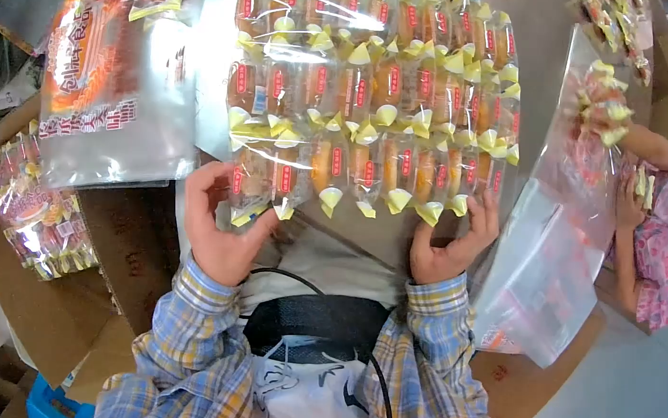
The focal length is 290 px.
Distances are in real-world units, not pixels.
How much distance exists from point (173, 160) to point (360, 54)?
0.767 feet

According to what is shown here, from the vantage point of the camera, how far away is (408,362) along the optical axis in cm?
33.5

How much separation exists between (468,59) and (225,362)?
0.447 metres

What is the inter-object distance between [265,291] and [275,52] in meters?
0.329

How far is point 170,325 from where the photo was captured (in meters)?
0.289

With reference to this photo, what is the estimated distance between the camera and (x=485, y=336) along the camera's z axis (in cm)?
43.4

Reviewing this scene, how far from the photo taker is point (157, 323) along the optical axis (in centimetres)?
29.8

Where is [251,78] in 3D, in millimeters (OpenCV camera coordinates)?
(-74, -119, 242)

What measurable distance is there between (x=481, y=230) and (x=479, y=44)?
0.221 metres

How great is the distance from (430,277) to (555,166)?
0.324 meters

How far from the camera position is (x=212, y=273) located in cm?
28.1

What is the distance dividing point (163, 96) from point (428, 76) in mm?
291

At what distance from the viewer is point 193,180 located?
0.863 ft

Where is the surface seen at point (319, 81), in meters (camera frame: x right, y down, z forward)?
(-0.012, -0.116, 0.251)

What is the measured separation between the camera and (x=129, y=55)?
9.89 inches

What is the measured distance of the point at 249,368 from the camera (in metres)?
0.285

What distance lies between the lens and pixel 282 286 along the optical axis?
1.396ft

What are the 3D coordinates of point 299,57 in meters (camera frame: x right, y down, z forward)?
(-0.030, -0.139, 0.242)
